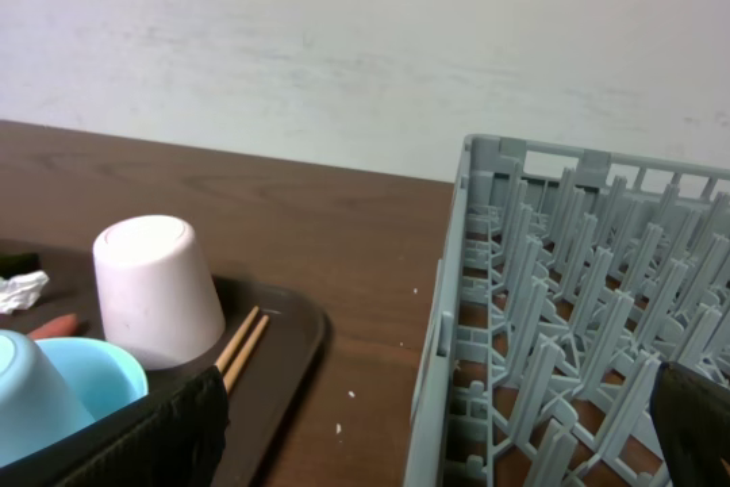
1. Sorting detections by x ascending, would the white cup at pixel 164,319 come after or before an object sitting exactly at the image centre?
before
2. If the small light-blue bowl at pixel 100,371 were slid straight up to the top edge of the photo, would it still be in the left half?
yes
